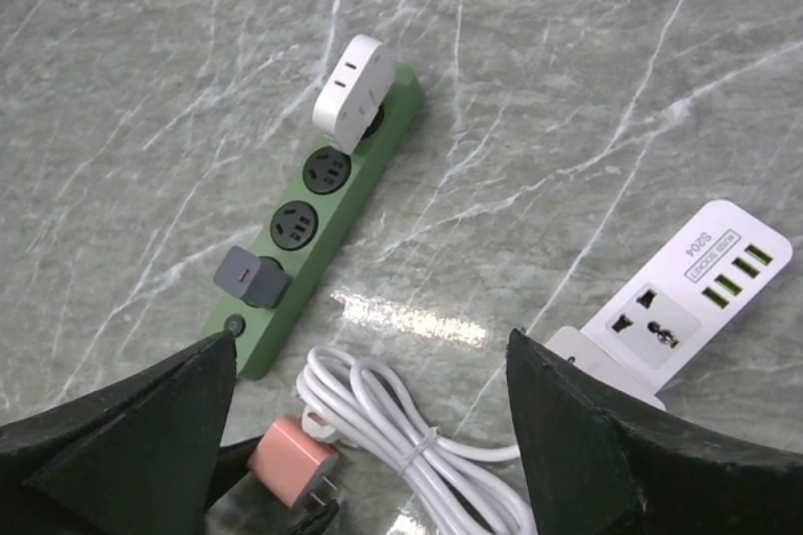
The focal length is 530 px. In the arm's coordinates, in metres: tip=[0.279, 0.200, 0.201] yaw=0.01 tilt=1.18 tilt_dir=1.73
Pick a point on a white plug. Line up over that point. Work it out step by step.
White plug: at (359, 83)
Spot straight below the gripper: (486, 392)
Gap right in the picture: about -0.052 m
Gap up in the picture: about 0.177 m
Picture right, in the arm's axes = (cos(yaw), sin(yaw)) = (cos(0.01), sin(0.01)) = (1.000, 0.010)
Picture up, in the arm's axes = (-sin(yaw), cos(yaw)) = (-0.010, 1.000)
Move = gap right * picture right + gap up * picture up = -0.052 * (1.000, 0.010) + 0.177 * (-0.010, 1.000) = (-0.054, 0.176) m
New position = tip + move = (0.279, 0.200) + (-0.054, 0.176) = (0.225, 0.376) m
Length of the move = sqrt((-0.054)^2 + 0.176^2) = 0.184 m
Lined up before moving (within 0.02 m)? 0.184 >= 0.02, so no
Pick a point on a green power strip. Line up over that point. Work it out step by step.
Green power strip: at (262, 330)
Spot straight below the gripper: (486, 392)
Gap right in the picture: about -0.142 m
Gap up in the picture: about 0.041 m
Picture right, in the arm's axes = (cos(yaw), sin(yaw)) = (cos(0.01), sin(0.01)) = (1.000, 0.010)
Picture up, in the arm's axes = (-sin(yaw), cos(yaw)) = (-0.010, 1.000)
Move = gap right * picture right + gap up * picture up = -0.142 * (1.000, 0.010) + 0.041 * (-0.010, 1.000) = (-0.142, 0.040) m
New position = tip + move = (0.279, 0.200) + (-0.142, 0.040) = (0.137, 0.240) m
Length of the move = sqrt((-0.142)^2 + 0.040^2) = 0.148 m
Lined up before moving (within 0.02 m)? 0.148 >= 0.02, so no
